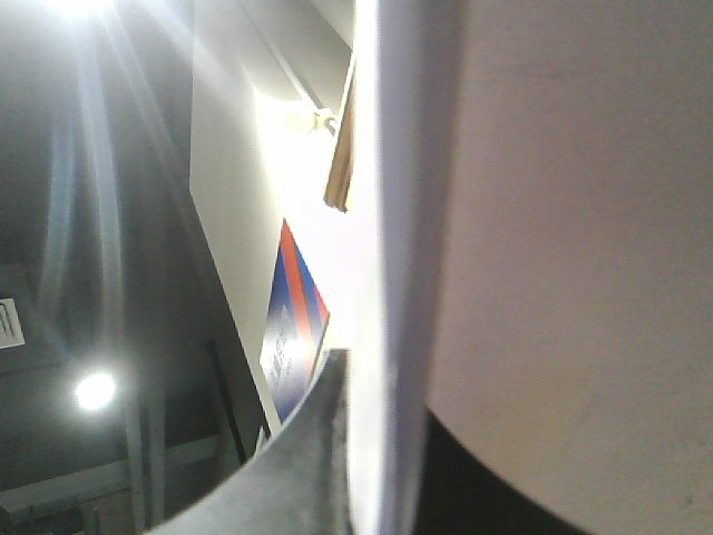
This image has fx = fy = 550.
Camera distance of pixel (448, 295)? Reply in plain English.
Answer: It's roughly 35.6 centimetres from the lens.
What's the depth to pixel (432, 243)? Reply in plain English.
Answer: Roughly 34.2 centimetres.
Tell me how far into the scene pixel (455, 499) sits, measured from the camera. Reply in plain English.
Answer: The camera is 6.6 centimetres from pixel (455, 499).
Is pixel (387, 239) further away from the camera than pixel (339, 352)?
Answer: yep
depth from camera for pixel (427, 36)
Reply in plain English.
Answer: Close to 23.7 centimetres.
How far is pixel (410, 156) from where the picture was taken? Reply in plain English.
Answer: I'd estimate 23.1 centimetres.
